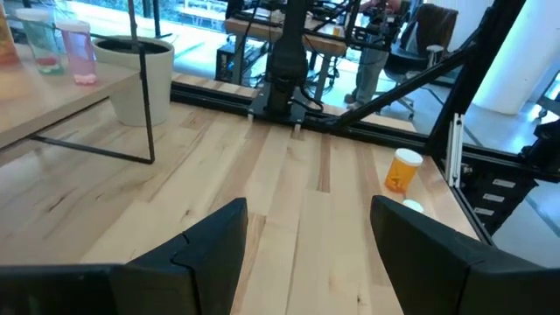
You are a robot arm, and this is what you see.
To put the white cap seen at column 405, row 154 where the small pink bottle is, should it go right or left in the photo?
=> left
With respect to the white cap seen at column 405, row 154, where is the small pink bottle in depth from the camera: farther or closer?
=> closer
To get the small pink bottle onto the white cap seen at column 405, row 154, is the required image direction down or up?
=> down
